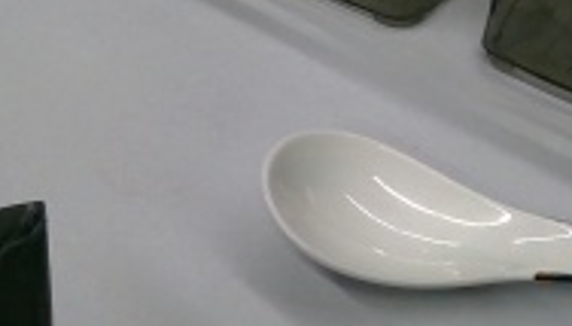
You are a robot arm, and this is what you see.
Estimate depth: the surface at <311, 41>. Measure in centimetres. Roughly 23.4 centimetres
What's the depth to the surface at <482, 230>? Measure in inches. Roughly 6.4 inches
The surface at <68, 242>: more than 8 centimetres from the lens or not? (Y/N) Y
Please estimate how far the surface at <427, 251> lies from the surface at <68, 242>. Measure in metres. Roughly 0.094 metres
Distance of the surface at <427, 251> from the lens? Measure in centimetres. Roughly 16.2 centimetres
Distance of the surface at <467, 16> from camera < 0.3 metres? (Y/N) Y
